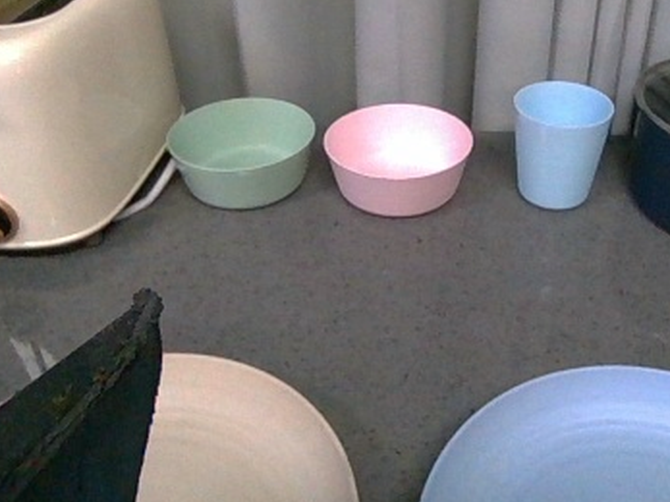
The Euclidean distance from the gripper fingertips to the light blue plate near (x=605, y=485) is 334 millimeters.
